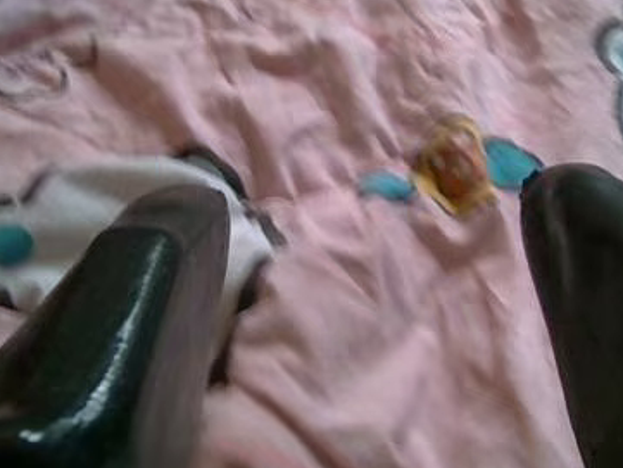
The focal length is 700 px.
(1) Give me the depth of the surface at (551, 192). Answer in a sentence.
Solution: The surface at (551, 192) appears at a camera distance of 93 mm.
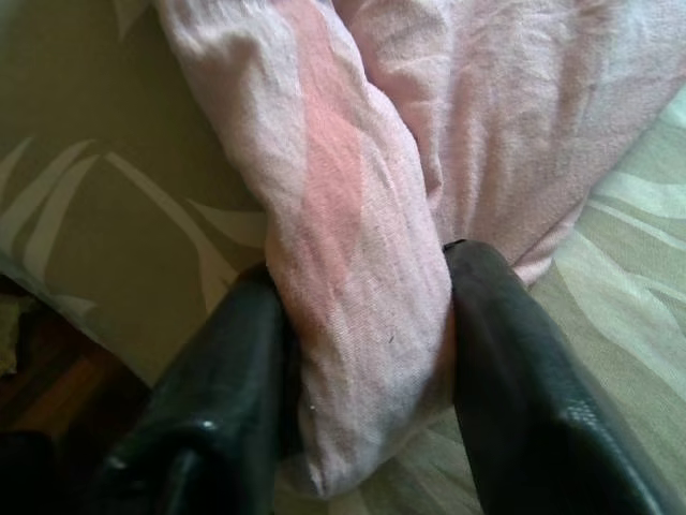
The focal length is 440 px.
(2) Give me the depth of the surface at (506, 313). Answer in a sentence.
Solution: The surface at (506, 313) appears at a camera distance of 65 mm.
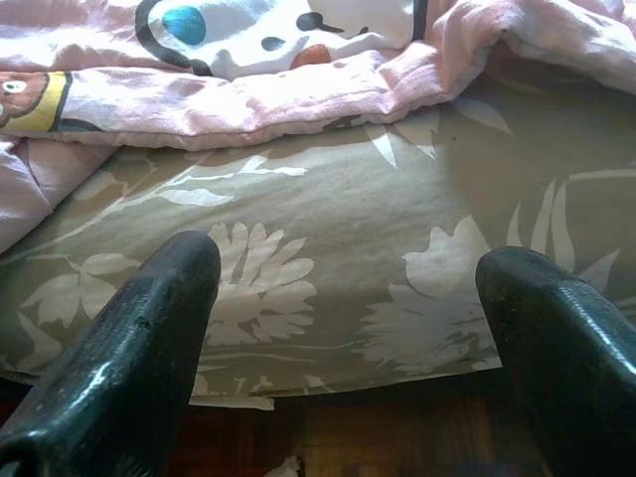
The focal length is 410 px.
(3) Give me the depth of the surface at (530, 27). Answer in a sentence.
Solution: The surface at (530, 27) appears at a camera distance of 188 mm.
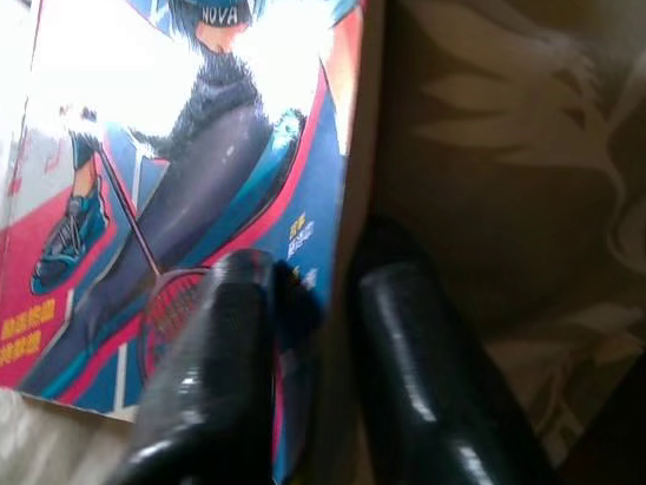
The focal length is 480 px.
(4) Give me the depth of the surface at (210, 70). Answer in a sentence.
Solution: The surface at (210, 70) appears at a camera distance of 126 mm.
